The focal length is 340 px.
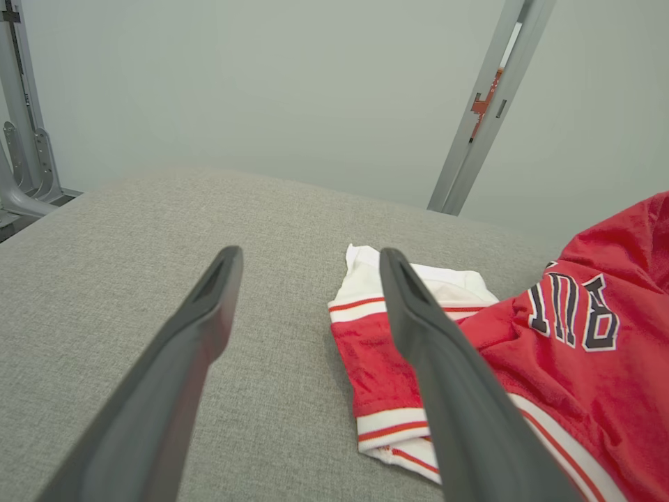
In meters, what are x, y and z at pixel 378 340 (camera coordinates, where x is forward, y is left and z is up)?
(0.212, -0.026, -0.054)

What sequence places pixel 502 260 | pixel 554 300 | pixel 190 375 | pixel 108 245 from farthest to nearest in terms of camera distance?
pixel 502 260 > pixel 108 245 > pixel 554 300 > pixel 190 375

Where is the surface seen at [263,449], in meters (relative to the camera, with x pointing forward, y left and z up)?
(0.184, 0.039, -0.108)

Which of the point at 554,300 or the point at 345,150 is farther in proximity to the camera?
the point at 345,150

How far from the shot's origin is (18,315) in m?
0.21

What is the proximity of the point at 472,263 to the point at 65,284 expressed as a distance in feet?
1.22

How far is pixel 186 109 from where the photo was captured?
719 mm

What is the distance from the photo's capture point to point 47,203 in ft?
2.50

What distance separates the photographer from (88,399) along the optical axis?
181mm

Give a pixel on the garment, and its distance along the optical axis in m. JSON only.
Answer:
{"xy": [551, 348], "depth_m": 0.229}

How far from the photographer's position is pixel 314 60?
25.65 inches

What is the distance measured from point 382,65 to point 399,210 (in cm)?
35.8

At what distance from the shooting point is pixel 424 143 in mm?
725

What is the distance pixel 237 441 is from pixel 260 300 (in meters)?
0.10

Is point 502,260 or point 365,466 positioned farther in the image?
point 502,260

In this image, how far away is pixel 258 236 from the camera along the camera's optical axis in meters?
0.33

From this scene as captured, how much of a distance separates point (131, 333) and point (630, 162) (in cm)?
91.5

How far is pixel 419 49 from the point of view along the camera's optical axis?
0.63 metres
